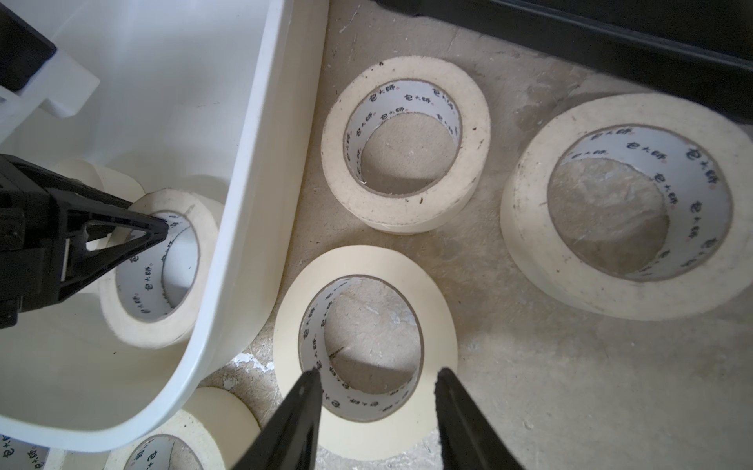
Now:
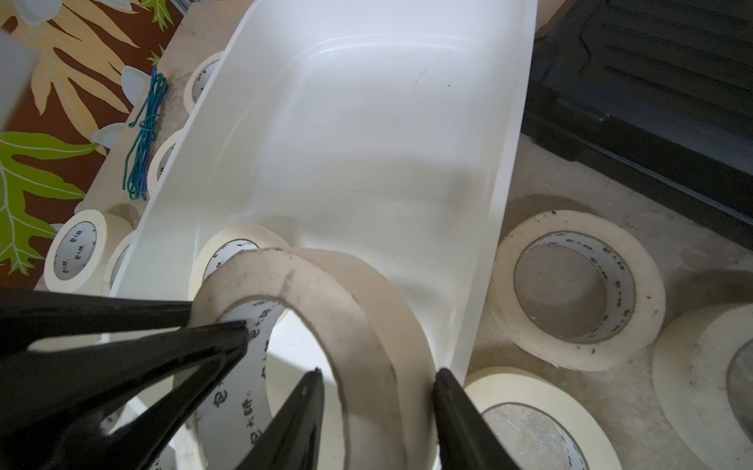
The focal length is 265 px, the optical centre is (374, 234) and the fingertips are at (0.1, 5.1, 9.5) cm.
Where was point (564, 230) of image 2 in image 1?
[392, 79]
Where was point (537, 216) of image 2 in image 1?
[365, 72]
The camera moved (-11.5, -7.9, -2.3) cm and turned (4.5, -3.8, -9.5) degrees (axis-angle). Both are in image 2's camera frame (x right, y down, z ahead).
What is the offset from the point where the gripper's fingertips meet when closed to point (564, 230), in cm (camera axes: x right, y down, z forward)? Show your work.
Same point in image 1: (392, 79)
Lens distortion: small
With the camera's turn undone = (392, 79) rotated by (-4.5, 3.8, 9.5) degrees = (432, 111)
Disparity in x = 432 - 564 = -132 px
Pixels from centre = 432 - 374 = 58 px
Depth = (focal length * move right - pixels from centre * move ahead) / disparity = (265 * (-11.5) - 58 * (-2.3)) / (-132) = (-3047.5 - (-133.4)) / (-132) = -2914.1 / (-132) = 22.1 cm
Right of the camera = (x - centre x) * depth / focal length = (564 - 374) * 22.1 / 265 = 15.8 cm
Down from the camera = (y - centre y) * depth / focal length = (230 - 234) * 22.1 / 265 = -0.3 cm
From the fingertips = (right, down, depth) - fingertips = (15.8, -0.3, 22.1) - (0.1, 5.1, 9.5) = (15.7, -5.4, 12.6) cm
Between the fingers? no
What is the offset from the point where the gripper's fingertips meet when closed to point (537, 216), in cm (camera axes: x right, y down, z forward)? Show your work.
Same point in image 1: (365, 72)
Lens distortion: small
With the camera's turn undone = (365, 72) rotated by (-4.5, 3.8, 9.5) degrees = (407, 101)
Disparity in x = 407 - 537 = -130 px
Pixels from centre = 407 - 374 = 33 px
Depth = (focal length * move right - pixels from centre * move ahead) / disparity = (265 * (-11.5) - 33 * (-2.3)) / (-130) = (-3047.5 - (-75.9)) / (-130) = -2971.6 / (-130) = 22.9 cm
Right of the camera ≈ 14.2 cm
Down from the camera ≈ -1.4 cm
From the fingertips = (right, down, depth) - fingertips = (14.2, -1.4, 22.9) - (0.1, 5.1, 9.5) = (14.1, -6.5, 13.4) cm
Between the fingers? no
